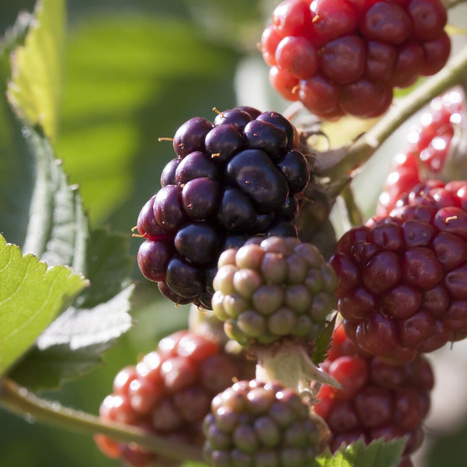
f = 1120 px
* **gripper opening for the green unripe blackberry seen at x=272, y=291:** 1.1 cm
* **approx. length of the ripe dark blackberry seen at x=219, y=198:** 2.0 cm
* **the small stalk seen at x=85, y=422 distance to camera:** 12.1 cm
